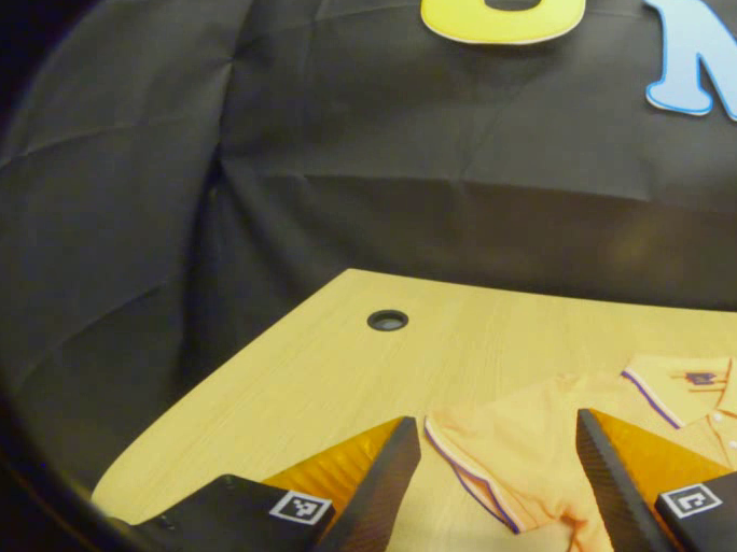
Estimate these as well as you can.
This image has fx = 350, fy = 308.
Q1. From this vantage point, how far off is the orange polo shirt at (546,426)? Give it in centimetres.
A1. about 24.8 centimetres

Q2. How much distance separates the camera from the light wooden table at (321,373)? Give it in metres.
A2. about 0.362 metres

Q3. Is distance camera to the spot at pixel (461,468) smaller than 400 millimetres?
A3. yes

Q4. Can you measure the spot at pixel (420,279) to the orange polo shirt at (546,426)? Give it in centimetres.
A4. about 38.1 centimetres

